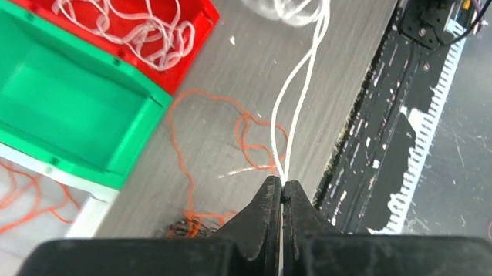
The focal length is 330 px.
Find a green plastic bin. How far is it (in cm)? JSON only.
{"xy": [55, 99], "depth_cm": 38.4}
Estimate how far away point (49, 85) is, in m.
0.384
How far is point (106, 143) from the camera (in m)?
0.393
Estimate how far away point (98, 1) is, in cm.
40.4
